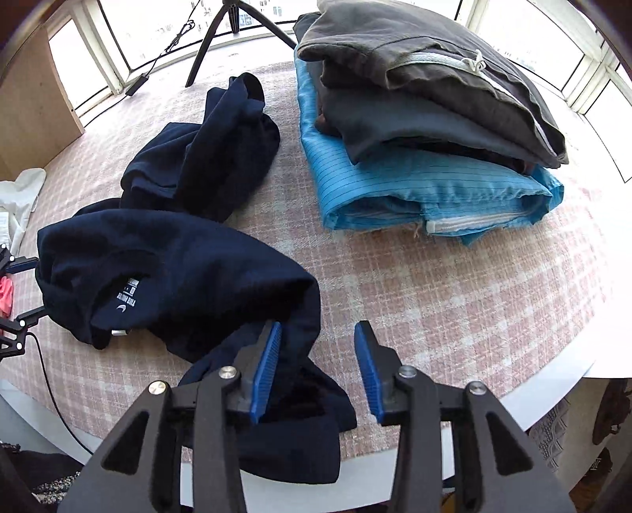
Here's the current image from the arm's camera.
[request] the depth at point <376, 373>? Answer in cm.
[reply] I'd estimate 8.1 cm.
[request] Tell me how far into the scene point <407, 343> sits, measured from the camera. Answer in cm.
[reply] The camera is 17.5 cm from point <407, 343>.
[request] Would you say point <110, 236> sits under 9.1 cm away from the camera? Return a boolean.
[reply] False
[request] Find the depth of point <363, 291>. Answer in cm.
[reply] I'd say 18.7 cm.
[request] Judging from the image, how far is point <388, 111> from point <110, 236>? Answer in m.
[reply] Just about 0.232 m.
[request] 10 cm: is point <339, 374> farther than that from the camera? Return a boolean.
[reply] True
